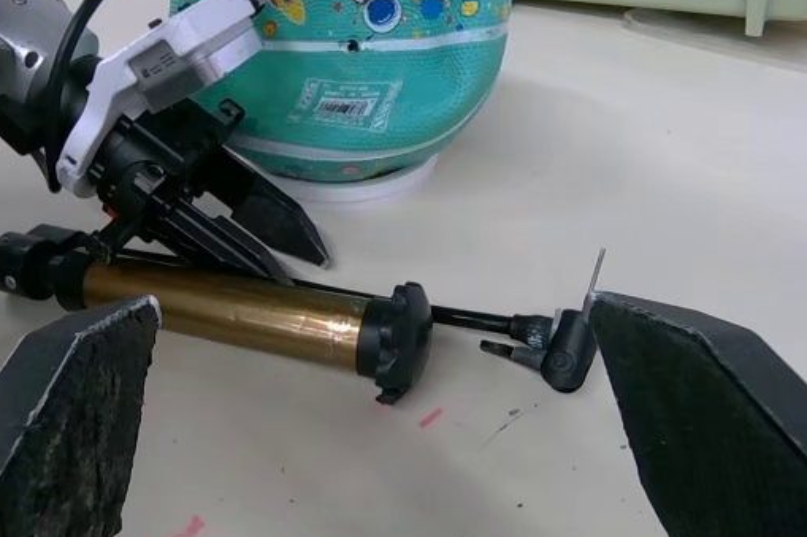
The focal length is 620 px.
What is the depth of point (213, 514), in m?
0.21
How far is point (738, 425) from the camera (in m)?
0.07
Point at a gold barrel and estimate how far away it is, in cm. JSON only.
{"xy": [303, 323], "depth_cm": 24.5}
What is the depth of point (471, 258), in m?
0.29
